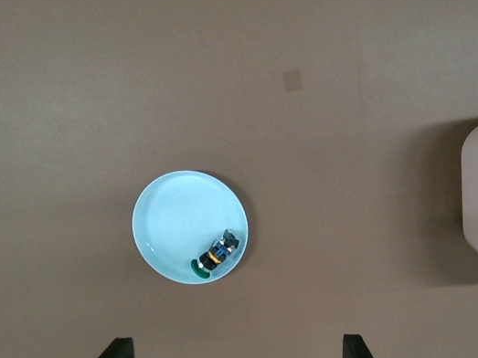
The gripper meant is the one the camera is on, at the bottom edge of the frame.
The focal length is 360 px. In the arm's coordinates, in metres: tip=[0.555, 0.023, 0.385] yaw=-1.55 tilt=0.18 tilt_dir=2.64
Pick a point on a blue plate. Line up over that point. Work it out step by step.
Blue plate: pixel (174, 215)
Going straight down, the gripper lands at: (279, 187)
Error right in the picture ~ -0.169 m
Error up in the picture ~ -0.043 m
Picture right, in the arm's axes = (cos(yaw), sin(yaw)) = (cos(-1.55), sin(-1.55)) = (0.021, -1.000)
Picture up, in the arm's axes = (-sin(yaw), cos(yaw)) = (1.000, 0.021)
Move = error right * picture right + error up * picture up = -0.169 * (0.021, -1.000) + (-0.043) * (1.000, 0.021) = (-0.047, 0.168) m
New position = tip + move = (0.555, 0.023) + (-0.047, 0.168) = (0.508, 0.191) m
Distance to move = sqrt((-0.047)**2 + 0.168**2) = 0.174 m
Lined up to begin with (within 0.02 m)? 0.174 >= 0.02, so no
